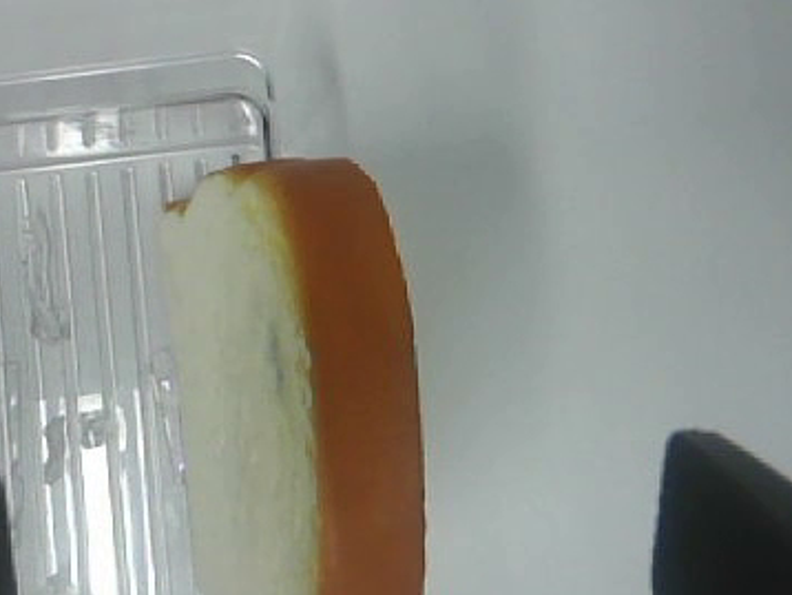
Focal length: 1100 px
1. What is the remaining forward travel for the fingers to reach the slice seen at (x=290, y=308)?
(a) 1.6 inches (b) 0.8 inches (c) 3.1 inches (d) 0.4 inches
(c) 3.1 inches
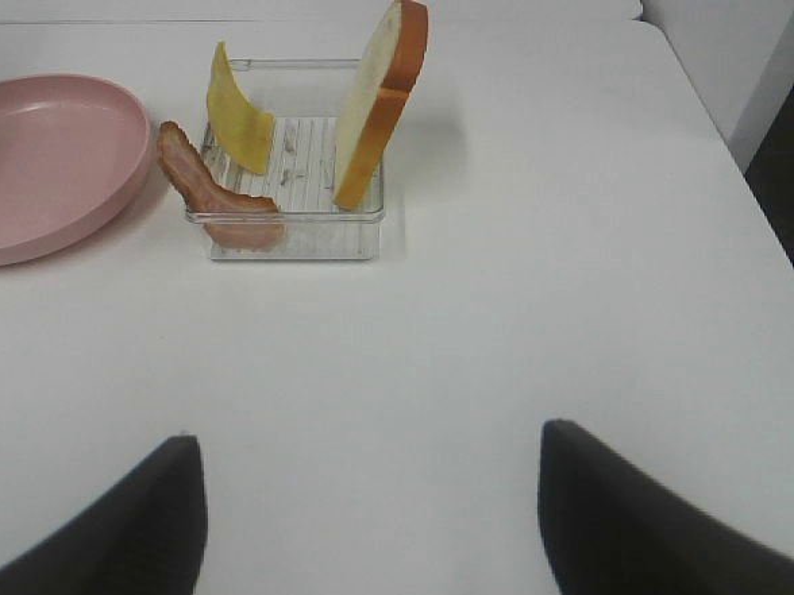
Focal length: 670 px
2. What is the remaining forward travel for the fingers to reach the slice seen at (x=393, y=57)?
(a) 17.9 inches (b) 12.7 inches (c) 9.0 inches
(b) 12.7 inches
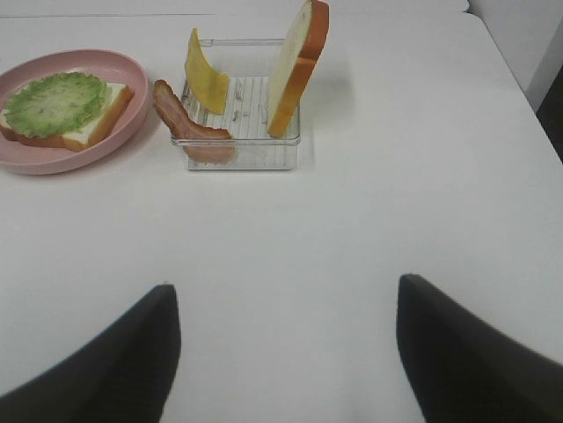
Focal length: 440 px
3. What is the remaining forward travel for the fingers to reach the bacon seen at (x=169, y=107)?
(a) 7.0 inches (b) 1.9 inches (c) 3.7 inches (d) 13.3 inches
(d) 13.3 inches
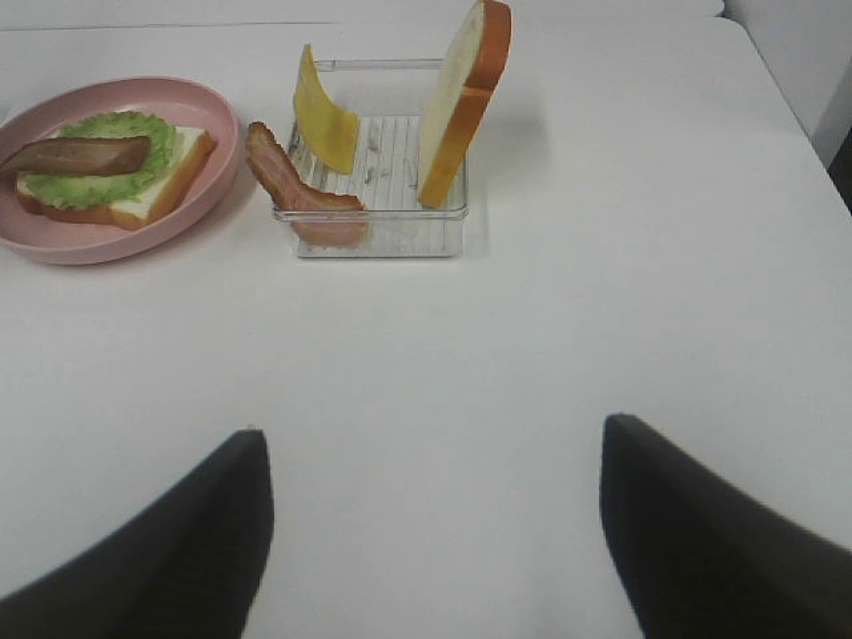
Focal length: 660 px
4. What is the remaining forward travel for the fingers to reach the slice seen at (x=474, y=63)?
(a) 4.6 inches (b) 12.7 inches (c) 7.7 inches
(b) 12.7 inches
